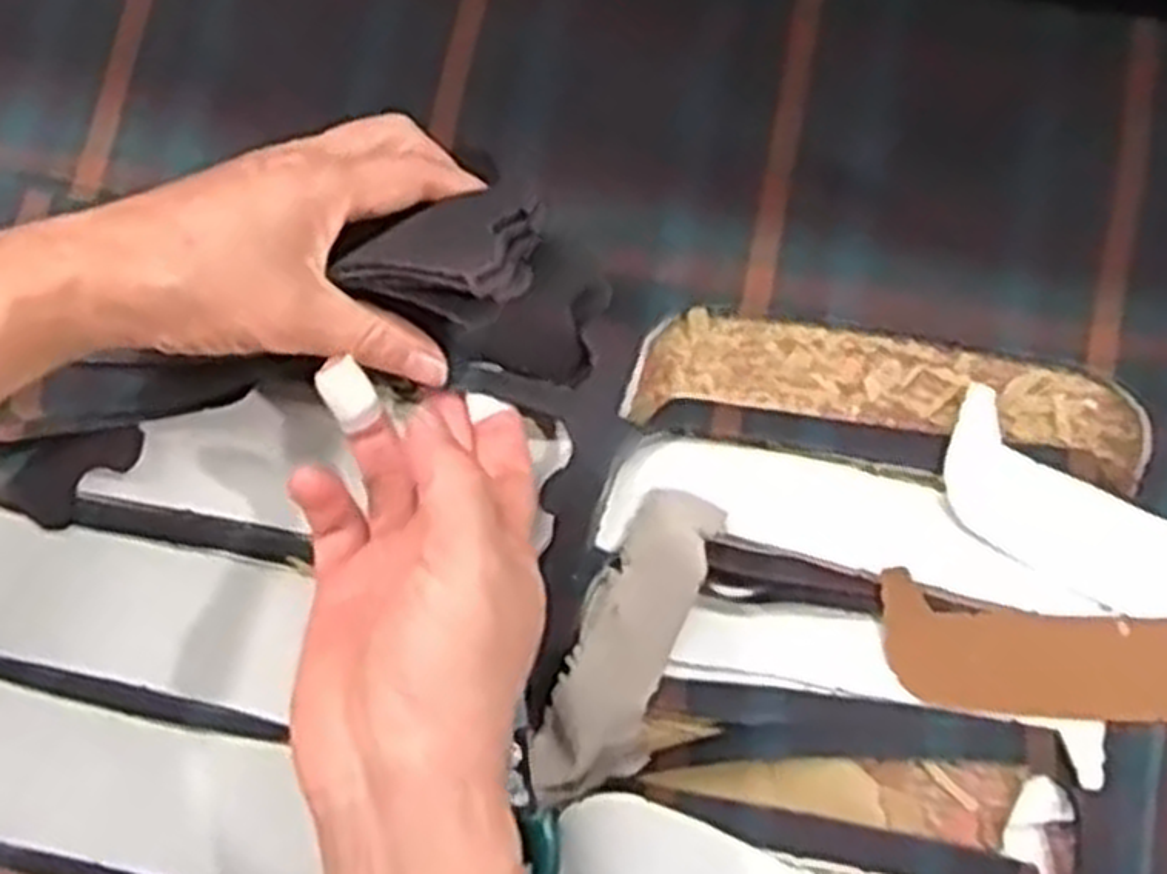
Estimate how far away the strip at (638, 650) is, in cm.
44.9
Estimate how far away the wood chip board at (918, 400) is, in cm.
48.1
